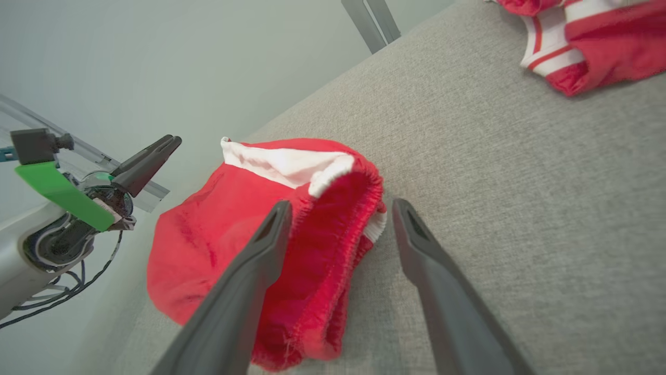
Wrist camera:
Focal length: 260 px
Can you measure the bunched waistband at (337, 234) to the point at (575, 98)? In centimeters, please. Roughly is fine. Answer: 14 centimeters
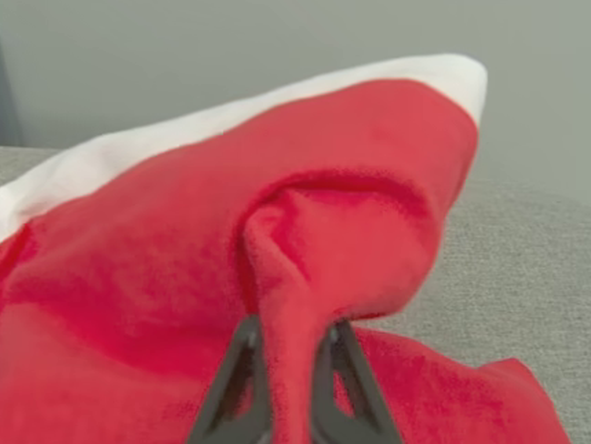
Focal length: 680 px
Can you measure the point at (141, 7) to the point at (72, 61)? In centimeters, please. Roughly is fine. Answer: 8 centimeters
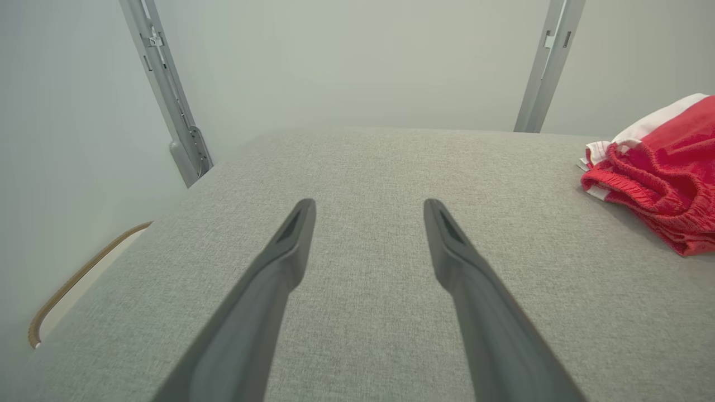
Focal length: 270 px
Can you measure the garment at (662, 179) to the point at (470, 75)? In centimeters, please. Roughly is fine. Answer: 53 centimeters
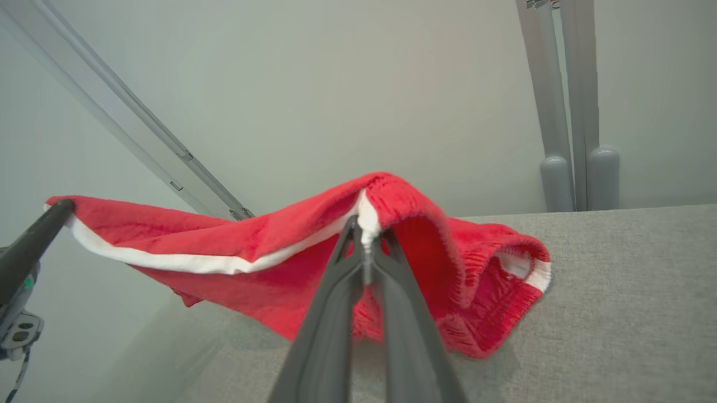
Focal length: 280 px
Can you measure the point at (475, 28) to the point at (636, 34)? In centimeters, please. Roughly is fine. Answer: 18 centimeters
